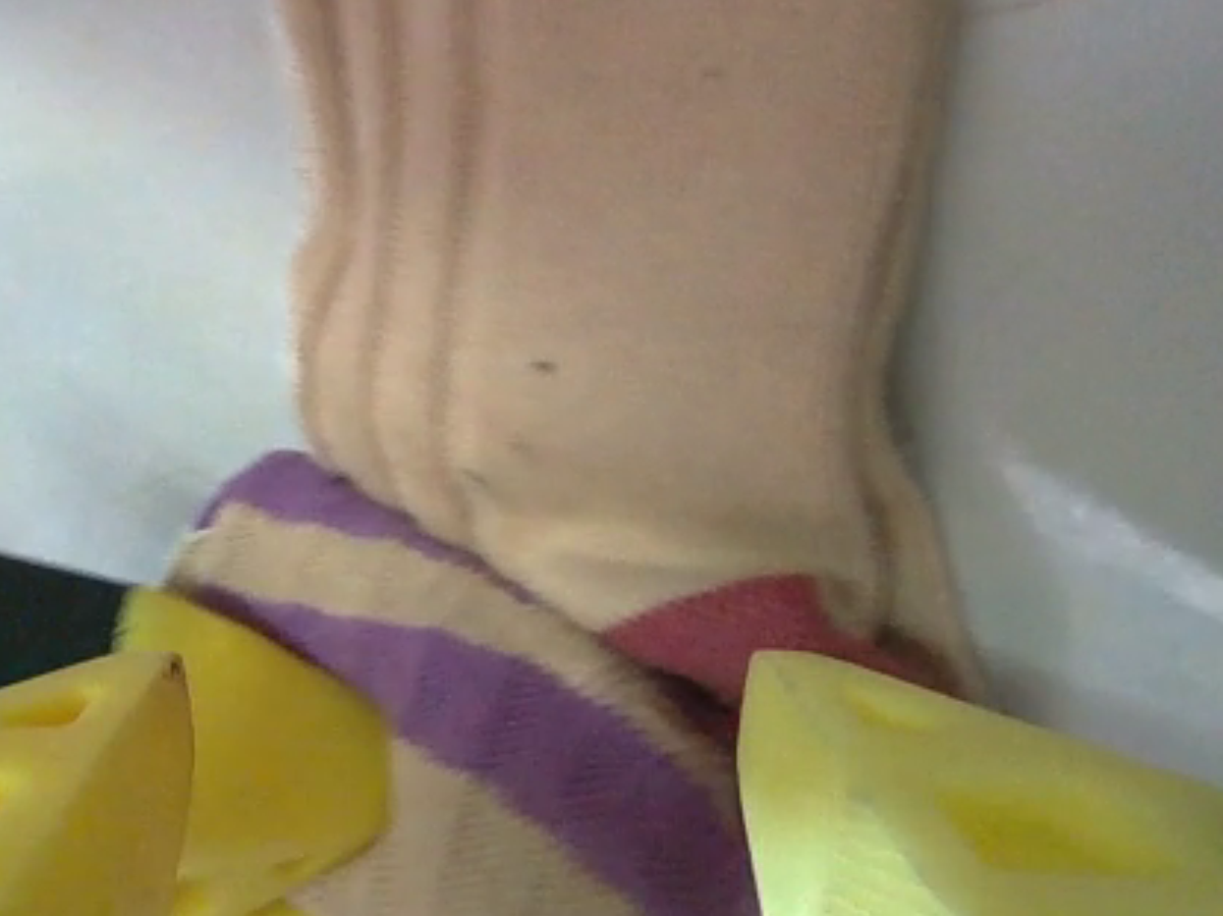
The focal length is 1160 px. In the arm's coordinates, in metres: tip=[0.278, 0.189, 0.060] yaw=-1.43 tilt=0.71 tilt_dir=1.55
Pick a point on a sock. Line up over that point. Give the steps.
Sock: at (558, 858)
Where the gripper would land: (676, 541)
Error right in the image ≈ -0.001 m
Error up in the image ≈ -0.031 m
Image right, in the arm's axes = (cos(yaw), sin(yaw)) = (cos(-1.43), sin(-1.43)) = (0.140, -0.990)
Image up, in the arm's axes = (-sin(yaw), cos(yaw)) = (0.990, 0.140)
Move = error right · image right + error up · image up = -0.001 · (0.140, -0.990) + (-0.031) · (0.990, 0.140) = (-0.031, -0.003) m
Goal = tip + move = (0.278, 0.189) + (-0.031, -0.003) = (0.247, 0.186) m
Distance to move = √((-0.031)² + (-0.003)²) = 0.031 m
Already lined up (within 0.02 m)? 0.031 ≥ 0.02, so no
